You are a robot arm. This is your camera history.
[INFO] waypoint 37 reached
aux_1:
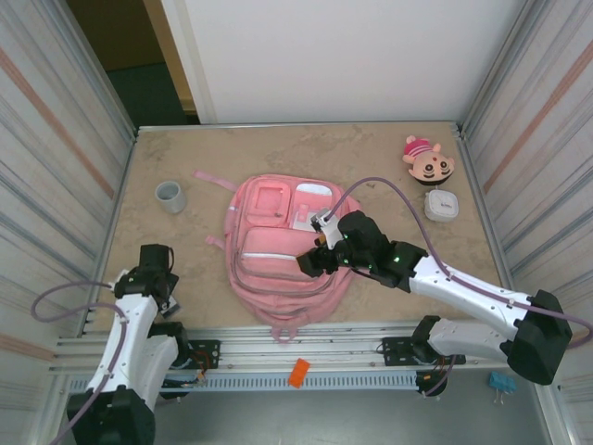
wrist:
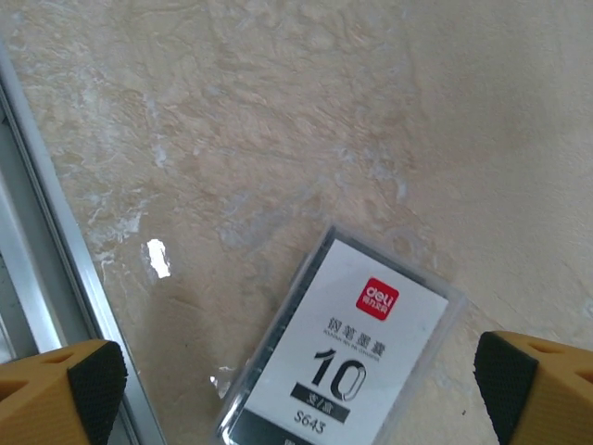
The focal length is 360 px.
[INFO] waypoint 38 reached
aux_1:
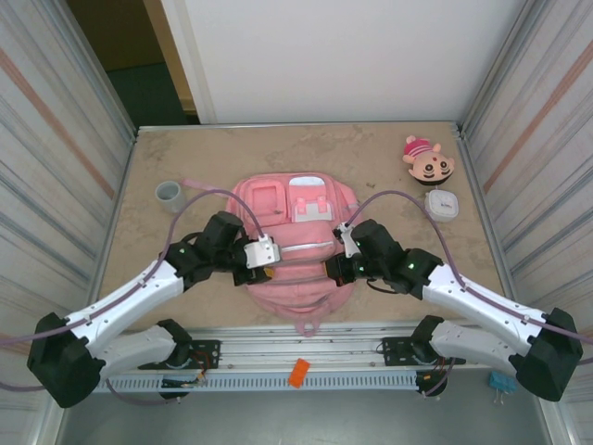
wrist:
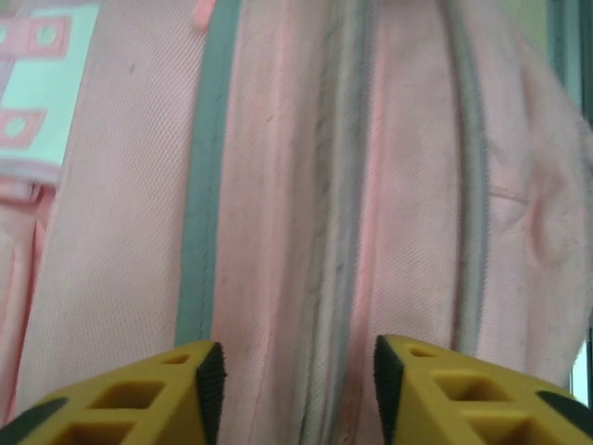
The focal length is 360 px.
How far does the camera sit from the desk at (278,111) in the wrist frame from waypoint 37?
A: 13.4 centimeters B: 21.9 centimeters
A
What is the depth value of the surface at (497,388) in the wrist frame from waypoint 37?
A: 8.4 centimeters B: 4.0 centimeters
A
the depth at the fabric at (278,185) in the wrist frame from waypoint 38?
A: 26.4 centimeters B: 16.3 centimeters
B
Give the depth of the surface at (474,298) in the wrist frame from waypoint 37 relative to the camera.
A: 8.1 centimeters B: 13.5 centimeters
B
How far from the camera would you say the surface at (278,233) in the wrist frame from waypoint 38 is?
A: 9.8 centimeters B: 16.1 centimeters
B
